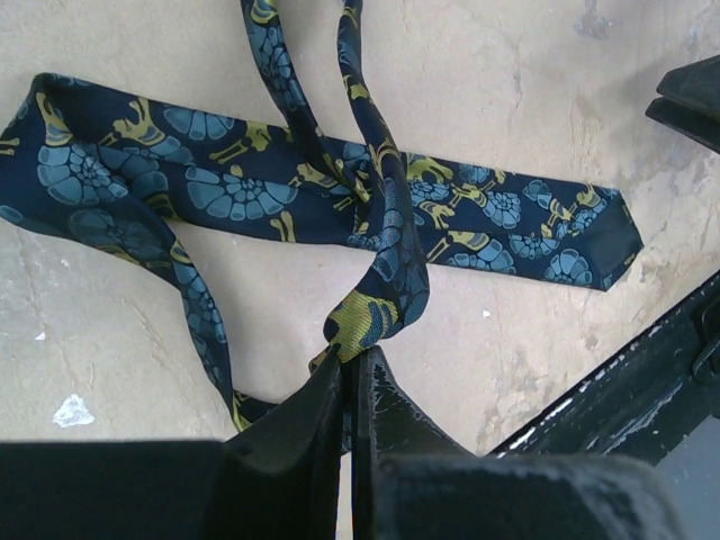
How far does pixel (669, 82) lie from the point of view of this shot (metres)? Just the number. 0.263
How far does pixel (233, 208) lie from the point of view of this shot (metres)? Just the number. 0.259
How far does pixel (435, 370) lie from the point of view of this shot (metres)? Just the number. 0.326
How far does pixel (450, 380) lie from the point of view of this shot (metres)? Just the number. 0.332
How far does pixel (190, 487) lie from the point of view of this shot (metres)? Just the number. 0.033
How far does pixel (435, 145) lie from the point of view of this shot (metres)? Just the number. 0.310
